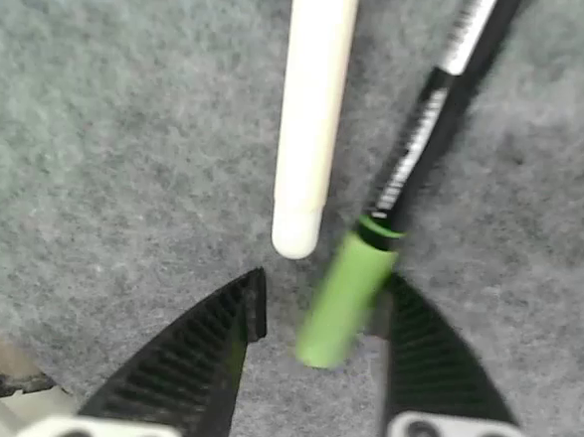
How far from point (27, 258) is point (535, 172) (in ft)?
0.452

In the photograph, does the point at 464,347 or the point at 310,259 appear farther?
the point at 310,259

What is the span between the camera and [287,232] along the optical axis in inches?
4.28

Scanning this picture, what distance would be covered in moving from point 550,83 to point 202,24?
0.077 metres

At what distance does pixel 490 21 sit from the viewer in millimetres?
88

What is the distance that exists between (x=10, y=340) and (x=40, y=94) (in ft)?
0.271

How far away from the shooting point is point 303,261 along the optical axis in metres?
0.122

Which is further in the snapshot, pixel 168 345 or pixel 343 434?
pixel 343 434

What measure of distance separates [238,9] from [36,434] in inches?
3.45

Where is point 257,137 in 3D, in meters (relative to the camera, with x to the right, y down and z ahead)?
(-0.008, -0.020, 0.108)

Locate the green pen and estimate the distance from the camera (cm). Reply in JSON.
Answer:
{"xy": [343, 298], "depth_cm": 11.5}

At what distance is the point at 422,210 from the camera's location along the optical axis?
0.112m

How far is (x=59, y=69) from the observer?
10.6 cm

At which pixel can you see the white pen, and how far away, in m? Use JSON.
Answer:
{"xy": [315, 105], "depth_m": 0.093}

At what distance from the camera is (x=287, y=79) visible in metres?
0.095

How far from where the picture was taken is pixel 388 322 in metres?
0.107

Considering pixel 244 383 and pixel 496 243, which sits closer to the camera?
pixel 496 243

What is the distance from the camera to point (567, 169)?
0.104 meters

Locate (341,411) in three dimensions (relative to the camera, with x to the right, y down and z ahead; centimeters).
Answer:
(1.6, 6.3, 14.5)
